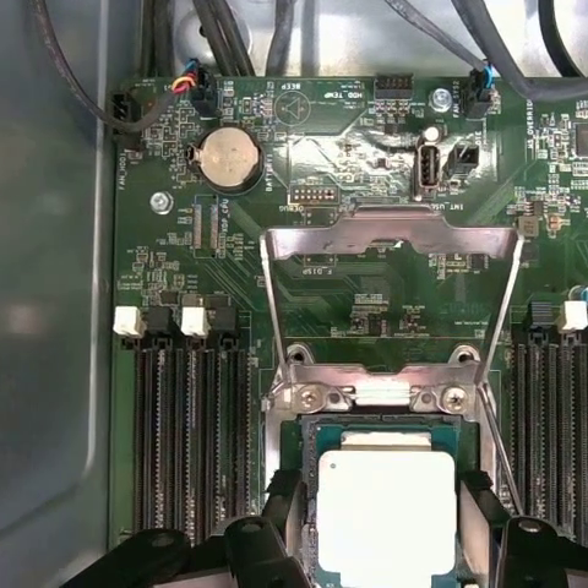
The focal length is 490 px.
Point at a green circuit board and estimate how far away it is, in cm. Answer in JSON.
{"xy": [365, 159], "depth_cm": 16.5}
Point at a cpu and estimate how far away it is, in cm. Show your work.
Location: (387, 515)
Edge pixels: (316, 518), (456, 518)
Span in the image = 456 - 316 = 140 px
Actual span ≈ 4.4 cm
Depth = focal length · actual span / span in the image = 490 · 4.4 / 140 = 15.4 cm
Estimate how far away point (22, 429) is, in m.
0.12
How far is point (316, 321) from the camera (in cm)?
16.2
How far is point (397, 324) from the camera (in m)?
0.16
